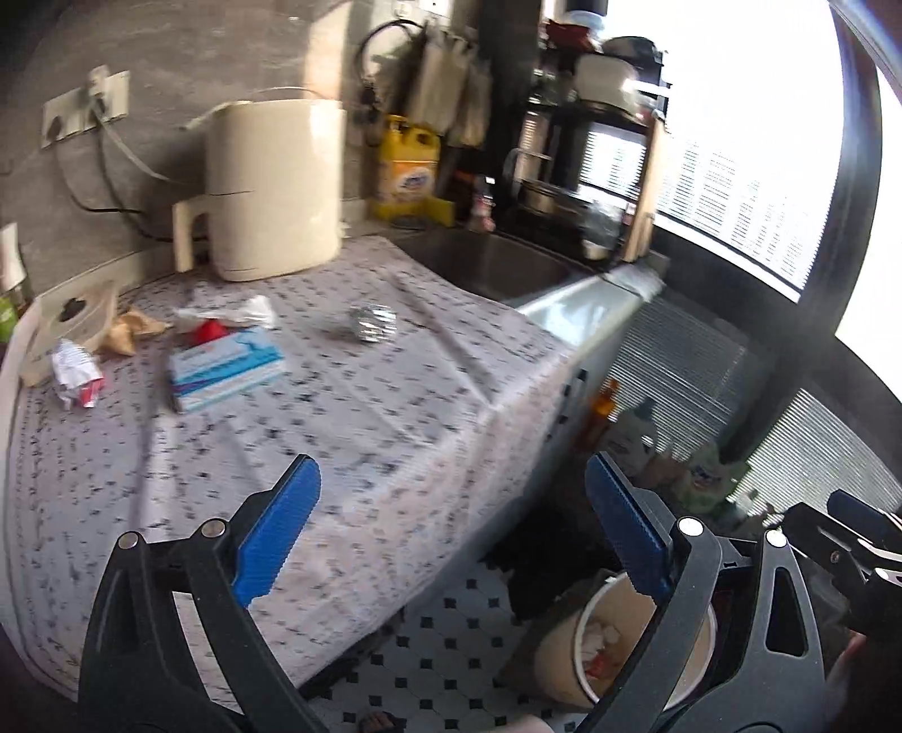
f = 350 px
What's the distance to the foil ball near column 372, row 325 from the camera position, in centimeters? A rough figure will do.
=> Approximately 34 cm
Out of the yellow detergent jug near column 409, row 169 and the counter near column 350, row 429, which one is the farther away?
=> The yellow detergent jug
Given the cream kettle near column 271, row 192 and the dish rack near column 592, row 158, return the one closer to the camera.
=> The cream kettle
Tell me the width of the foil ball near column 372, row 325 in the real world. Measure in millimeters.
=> Approximately 47 mm
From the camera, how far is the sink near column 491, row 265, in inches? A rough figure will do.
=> Approximately 30 in
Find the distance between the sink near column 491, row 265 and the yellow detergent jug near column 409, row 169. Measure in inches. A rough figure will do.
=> Approximately 11 in
